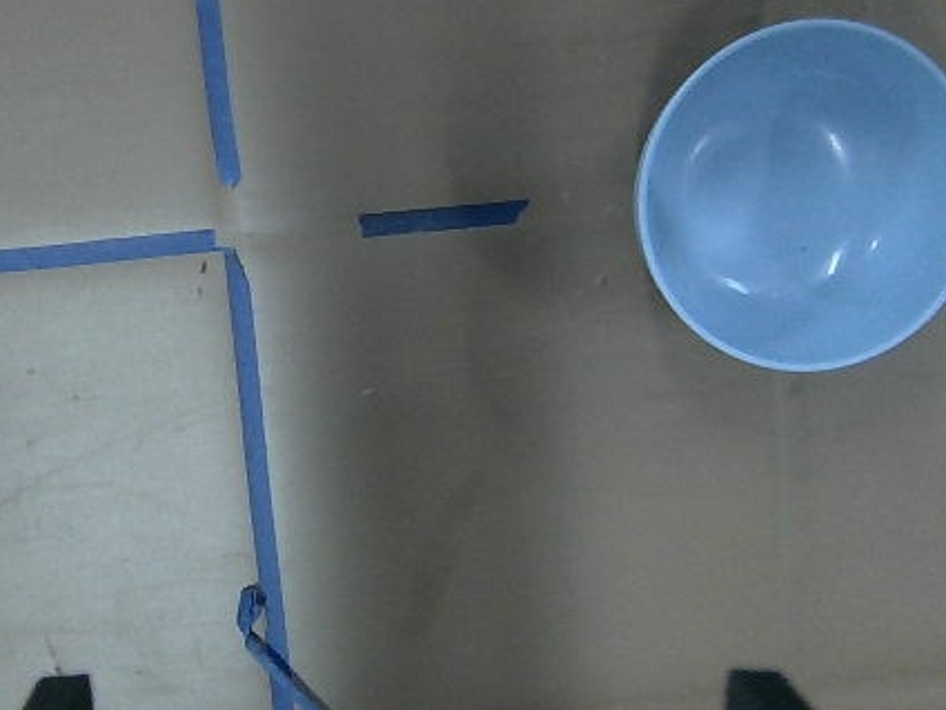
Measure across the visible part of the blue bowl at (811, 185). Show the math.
Physical size ≈ 13.6 cm
Opposite edges: (811, 21), (811, 370)
Size in the image = 370 - 21 = 349 px
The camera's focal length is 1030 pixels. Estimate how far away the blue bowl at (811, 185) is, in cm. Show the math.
Depth = focal length · physical size / size in the image = 1030 · 13.6 / 349 = 40.1 cm
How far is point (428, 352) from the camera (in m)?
0.46
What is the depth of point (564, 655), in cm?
48.1
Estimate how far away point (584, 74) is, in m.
0.45
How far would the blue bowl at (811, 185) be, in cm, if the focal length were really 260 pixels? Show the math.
Depth = focal length · physical size / size in the image = 260 · 13.6 / 349 = 10.1 cm
